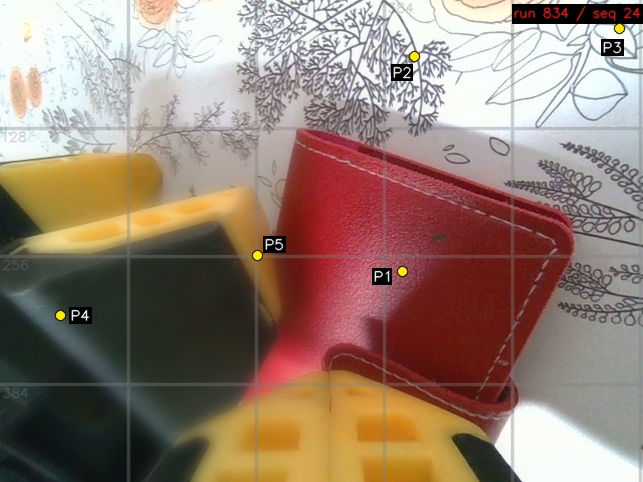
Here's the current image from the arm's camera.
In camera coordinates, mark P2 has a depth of 10 centimeters.
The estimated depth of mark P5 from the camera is 10 centimeters.
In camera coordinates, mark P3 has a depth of 7 centimeters.
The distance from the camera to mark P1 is 8 centimeters.
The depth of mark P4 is 6 centimeters.
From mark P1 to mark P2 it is 6 centimeters.
